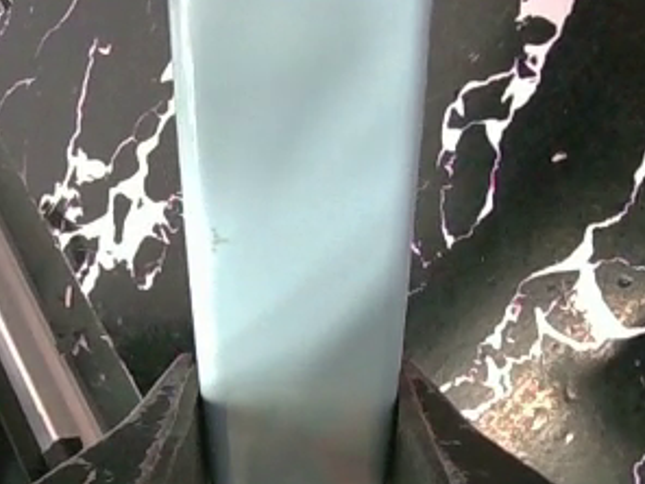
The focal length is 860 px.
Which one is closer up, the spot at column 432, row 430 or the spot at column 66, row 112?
the spot at column 432, row 430
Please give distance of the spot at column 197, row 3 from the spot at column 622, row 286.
~130 mm
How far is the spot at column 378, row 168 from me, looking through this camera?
~100 mm
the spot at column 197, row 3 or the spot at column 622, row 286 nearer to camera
the spot at column 197, row 3
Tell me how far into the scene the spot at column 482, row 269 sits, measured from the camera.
~208 mm
